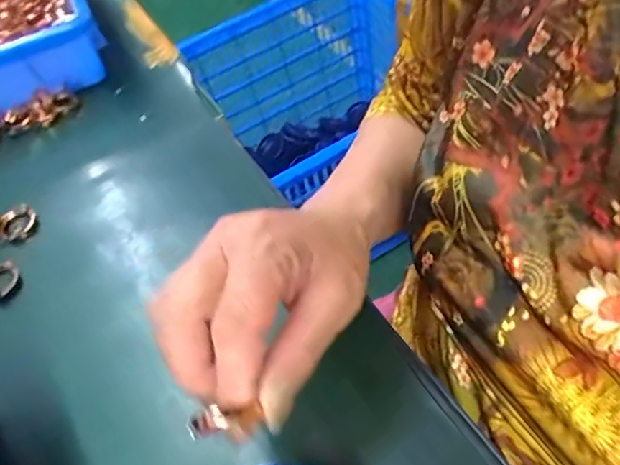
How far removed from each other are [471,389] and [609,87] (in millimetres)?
187

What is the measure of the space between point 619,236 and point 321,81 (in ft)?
3.974

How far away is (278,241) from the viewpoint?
0.211 metres

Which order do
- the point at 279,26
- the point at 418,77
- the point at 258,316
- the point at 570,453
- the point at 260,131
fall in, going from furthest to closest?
1. the point at 260,131
2. the point at 279,26
3. the point at 418,77
4. the point at 570,453
5. the point at 258,316

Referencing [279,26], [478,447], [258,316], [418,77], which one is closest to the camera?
[258,316]

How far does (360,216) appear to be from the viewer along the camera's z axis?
0.889ft

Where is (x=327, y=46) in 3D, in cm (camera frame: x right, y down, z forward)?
(4.5, -45.6, 128.6)

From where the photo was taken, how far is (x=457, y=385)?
310mm

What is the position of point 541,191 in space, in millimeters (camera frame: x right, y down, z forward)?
(100, -18, 222)

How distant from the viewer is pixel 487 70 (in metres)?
0.233

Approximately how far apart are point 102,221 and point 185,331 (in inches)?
8.13

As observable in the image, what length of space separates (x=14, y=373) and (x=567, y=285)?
0.326 m

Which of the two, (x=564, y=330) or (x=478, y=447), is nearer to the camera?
(x=564, y=330)

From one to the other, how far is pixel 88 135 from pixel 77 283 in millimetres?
138

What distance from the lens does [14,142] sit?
0.438 m

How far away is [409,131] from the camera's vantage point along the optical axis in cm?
38.0

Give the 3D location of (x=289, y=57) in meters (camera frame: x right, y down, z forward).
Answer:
(-0.047, -0.416, 1.249)

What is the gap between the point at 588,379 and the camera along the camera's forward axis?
0.680 ft

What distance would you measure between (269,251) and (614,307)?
13.5cm

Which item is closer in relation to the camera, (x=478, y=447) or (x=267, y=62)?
(x=478, y=447)

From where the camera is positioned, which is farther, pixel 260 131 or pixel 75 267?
pixel 260 131

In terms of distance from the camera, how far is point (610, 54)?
185mm

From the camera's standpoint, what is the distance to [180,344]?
20.5 centimetres
